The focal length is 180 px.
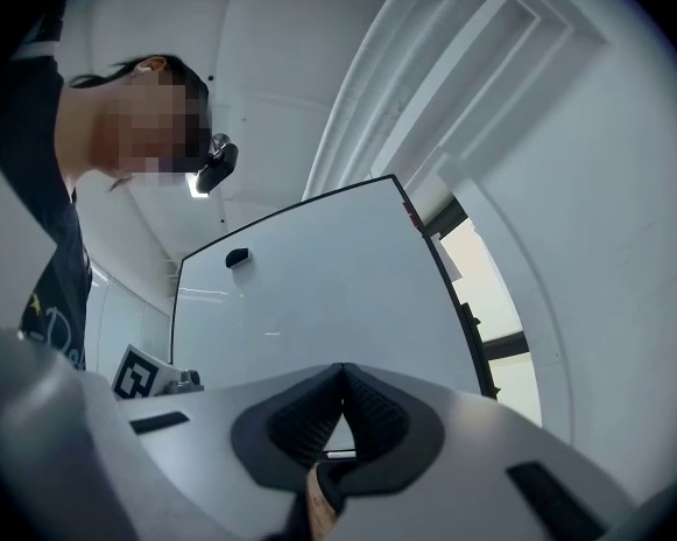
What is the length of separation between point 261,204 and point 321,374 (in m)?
2.863

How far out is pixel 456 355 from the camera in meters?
0.384

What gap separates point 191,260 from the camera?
0.799 m

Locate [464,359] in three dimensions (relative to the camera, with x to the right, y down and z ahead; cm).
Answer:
(33.5, 23.6, 37.2)

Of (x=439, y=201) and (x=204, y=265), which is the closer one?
(x=204, y=265)

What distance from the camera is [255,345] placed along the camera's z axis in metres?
0.531

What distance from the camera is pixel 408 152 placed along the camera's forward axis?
88.0 centimetres

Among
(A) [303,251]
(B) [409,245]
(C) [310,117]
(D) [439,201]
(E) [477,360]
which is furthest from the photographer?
(C) [310,117]

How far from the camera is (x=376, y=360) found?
43.4 centimetres

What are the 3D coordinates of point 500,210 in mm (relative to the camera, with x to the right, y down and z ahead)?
(634, -242, 521)

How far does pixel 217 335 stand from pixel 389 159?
4.078 ft

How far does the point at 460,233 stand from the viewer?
938 mm

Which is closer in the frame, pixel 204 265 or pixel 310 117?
pixel 204 265

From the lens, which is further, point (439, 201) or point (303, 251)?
point (439, 201)

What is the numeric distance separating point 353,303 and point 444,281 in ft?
0.914

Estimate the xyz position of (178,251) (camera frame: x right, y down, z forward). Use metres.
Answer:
(-3.245, -0.416, 2.848)

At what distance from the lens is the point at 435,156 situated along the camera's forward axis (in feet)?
2.460

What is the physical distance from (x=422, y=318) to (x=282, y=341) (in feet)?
1.399

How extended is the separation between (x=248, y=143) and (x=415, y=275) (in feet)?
7.539

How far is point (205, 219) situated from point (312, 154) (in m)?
2.010

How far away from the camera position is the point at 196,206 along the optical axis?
7.184ft

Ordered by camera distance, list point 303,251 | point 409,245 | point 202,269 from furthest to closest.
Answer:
1. point 202,269
2. point 303,251
3. point 409,245

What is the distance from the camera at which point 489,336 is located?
76.6cm
